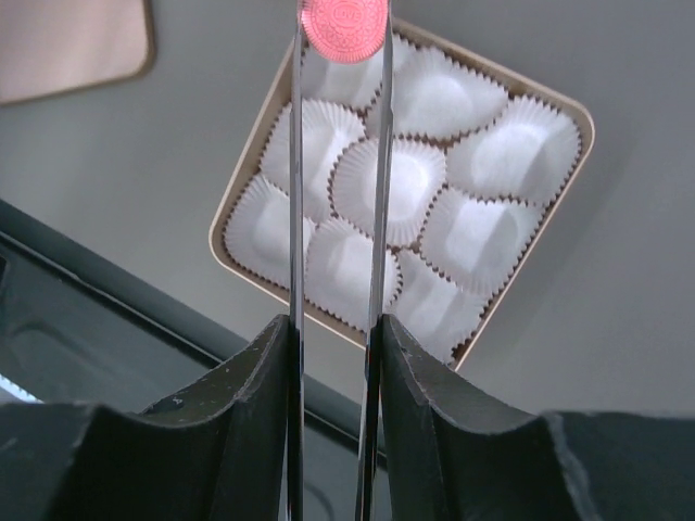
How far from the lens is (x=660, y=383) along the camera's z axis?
0.286 m

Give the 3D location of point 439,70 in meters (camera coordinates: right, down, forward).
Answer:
(0.057, -0.120, 0.261)

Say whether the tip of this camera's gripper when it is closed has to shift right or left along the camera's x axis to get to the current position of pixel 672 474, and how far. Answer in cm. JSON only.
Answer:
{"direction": "right", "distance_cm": 2.7}

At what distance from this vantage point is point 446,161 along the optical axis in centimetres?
27.1

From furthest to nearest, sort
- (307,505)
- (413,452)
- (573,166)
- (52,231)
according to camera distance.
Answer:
(52,231) > (307,505) > (573,166) > (413,452)

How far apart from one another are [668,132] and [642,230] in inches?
2.48

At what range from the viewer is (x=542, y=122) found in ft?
0.831

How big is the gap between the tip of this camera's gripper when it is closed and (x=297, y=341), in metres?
0.025

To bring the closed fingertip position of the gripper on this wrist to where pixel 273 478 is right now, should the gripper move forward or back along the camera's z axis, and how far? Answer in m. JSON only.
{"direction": "back", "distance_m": 0.058}

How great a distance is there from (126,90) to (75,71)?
51 mm

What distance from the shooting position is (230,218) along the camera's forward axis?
298 mm

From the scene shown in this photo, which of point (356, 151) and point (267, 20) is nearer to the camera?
point (356, 151)

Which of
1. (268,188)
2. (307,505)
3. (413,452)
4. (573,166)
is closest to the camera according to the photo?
(413,452)

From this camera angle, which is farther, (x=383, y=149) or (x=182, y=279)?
(x=182, y=279)

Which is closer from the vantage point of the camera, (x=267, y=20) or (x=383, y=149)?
(x=383, y=149)

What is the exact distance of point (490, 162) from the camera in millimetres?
265

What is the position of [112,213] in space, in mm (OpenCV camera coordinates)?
(-202, -44, 363)

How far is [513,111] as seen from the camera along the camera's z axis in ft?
0.844

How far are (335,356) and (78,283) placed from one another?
0.806ft

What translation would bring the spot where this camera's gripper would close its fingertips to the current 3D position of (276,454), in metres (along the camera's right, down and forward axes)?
(-0.012, 0.023, -0.054)

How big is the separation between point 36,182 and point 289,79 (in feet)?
0.867

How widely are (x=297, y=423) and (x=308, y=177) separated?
0.648ft

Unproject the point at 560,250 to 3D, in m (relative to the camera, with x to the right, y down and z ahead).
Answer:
(0.146, -0.010, 0.290)

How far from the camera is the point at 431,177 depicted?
0.891ft

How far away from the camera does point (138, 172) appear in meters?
0.353

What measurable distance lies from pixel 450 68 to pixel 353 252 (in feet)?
0.426

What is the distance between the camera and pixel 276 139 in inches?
11.60
